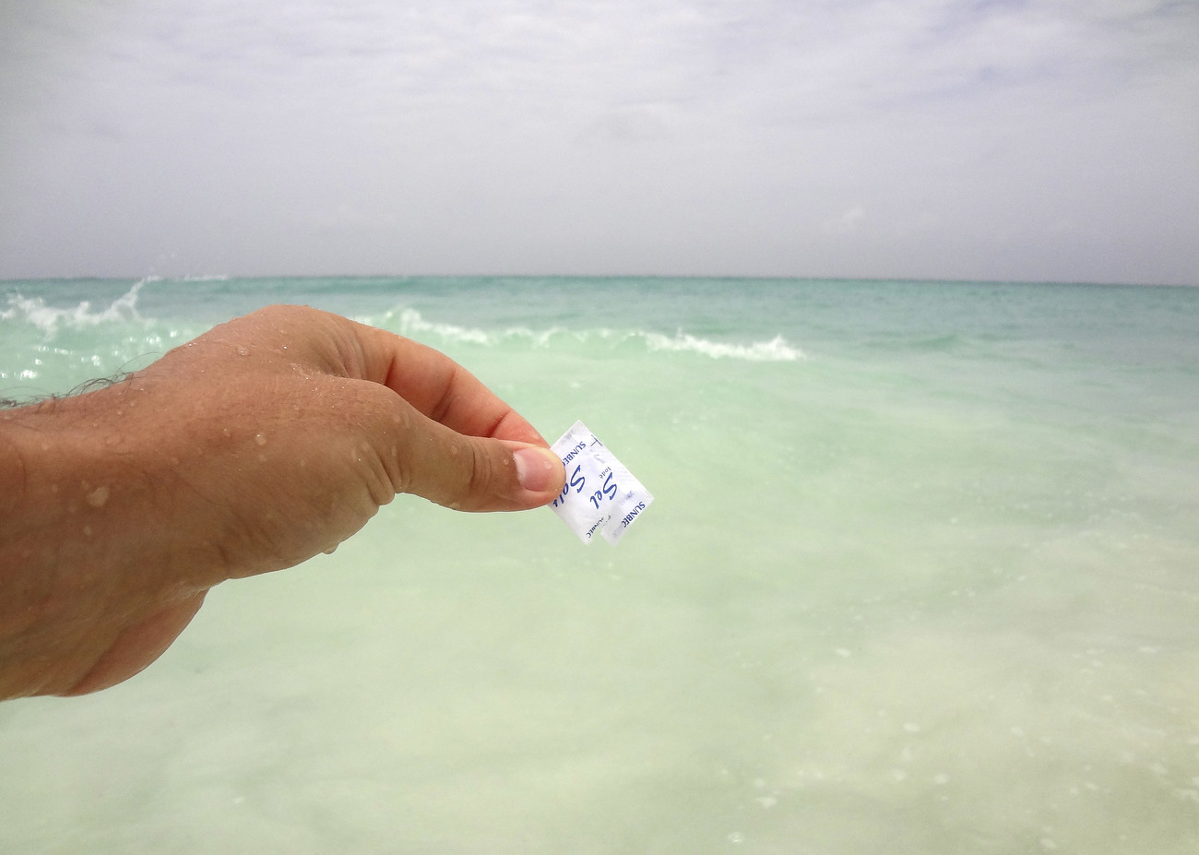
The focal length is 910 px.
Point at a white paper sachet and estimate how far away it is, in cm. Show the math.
Location: (596, 488)
Opposite edges: (570, 430), (619, 541)
Span in pixels = sqrt((619 - 570)^2 + (541 - 430)^2) = 121 px
Actual span ≈ 4.7 cm
Distance = focal length * actual span / span in pixels = 910 * 4.7 / 121 = 35.3 cm
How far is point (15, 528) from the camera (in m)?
0.218
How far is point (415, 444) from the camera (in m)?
0.286
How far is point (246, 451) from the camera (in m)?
0.253
